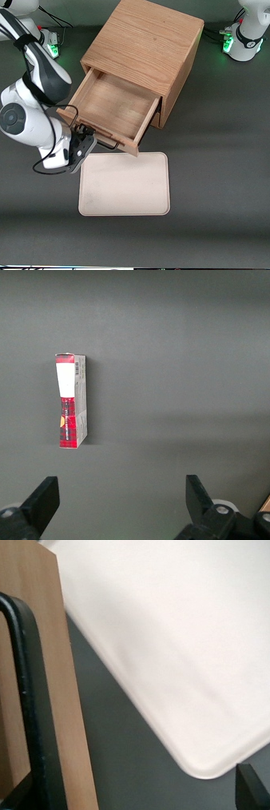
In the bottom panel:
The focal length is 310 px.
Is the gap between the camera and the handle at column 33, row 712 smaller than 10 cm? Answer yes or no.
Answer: no
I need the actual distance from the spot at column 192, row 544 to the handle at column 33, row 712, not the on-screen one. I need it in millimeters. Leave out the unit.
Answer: 325
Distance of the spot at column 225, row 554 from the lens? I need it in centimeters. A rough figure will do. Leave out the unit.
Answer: 36
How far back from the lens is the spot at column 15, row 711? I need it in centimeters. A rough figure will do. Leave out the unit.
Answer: 17
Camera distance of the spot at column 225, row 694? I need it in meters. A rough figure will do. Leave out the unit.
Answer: 0.37
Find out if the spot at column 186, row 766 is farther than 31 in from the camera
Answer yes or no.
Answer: no
